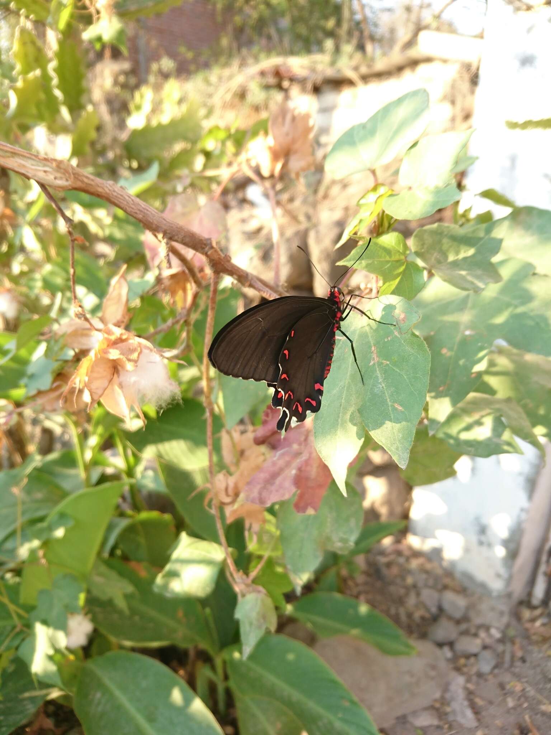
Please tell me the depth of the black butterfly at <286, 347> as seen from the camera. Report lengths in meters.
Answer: roughly 0.422 meters
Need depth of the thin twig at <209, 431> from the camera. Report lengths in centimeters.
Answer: roughly 44.8 centimeters
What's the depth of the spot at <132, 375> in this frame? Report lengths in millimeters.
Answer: roughly 403 millimeters
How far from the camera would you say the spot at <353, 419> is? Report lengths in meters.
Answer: roughly 0.365 meters
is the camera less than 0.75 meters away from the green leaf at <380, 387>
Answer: yes
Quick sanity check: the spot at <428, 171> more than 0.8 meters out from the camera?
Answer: no
